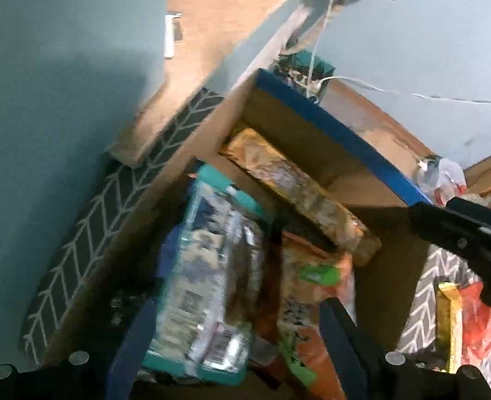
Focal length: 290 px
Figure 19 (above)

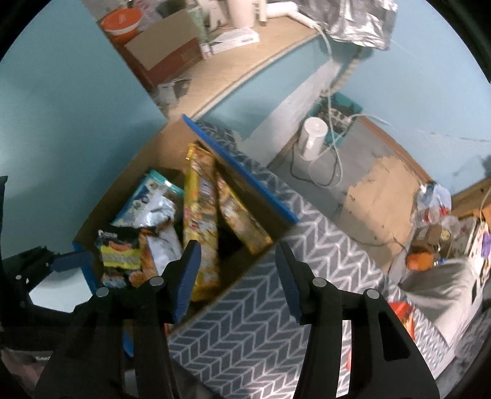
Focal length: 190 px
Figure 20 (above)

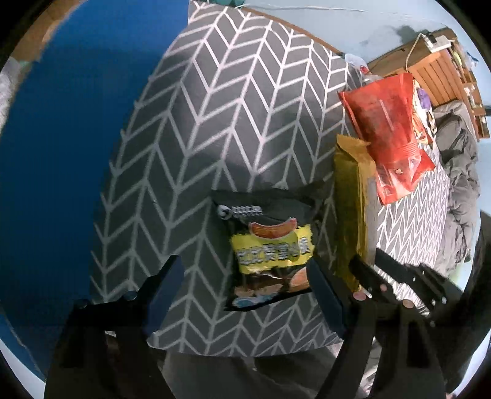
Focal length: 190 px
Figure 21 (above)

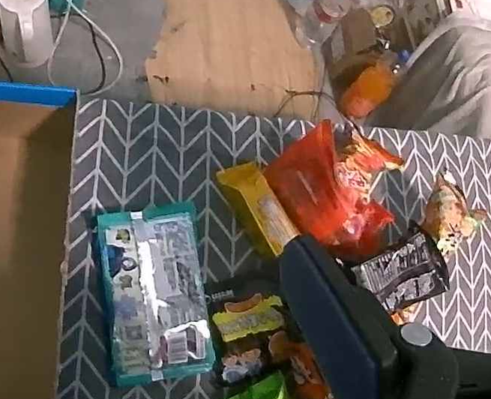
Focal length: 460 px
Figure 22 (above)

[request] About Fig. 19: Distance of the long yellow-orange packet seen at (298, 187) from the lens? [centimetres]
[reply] Maybe 29.2 centimetres.
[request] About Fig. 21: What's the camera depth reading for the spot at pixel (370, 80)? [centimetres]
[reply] That's 17.2 centimetres.
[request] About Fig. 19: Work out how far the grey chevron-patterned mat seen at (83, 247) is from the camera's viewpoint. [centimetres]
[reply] 25.2 centimetres.
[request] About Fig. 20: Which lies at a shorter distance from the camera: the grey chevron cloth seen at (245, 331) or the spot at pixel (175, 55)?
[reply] Should be the grey chevron cloth seen at (245, 331).
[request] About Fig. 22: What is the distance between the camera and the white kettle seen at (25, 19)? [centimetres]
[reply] The depth is 87.3 centimetres.
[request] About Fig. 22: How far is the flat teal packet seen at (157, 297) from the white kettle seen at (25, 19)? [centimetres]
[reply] It's about 79.2 centimetres.
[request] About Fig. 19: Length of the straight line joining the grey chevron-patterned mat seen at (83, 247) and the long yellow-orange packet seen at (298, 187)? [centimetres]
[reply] Close to 22.9 centimetres.
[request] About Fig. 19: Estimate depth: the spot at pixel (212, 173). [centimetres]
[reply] It's 23.9 centimetres away.
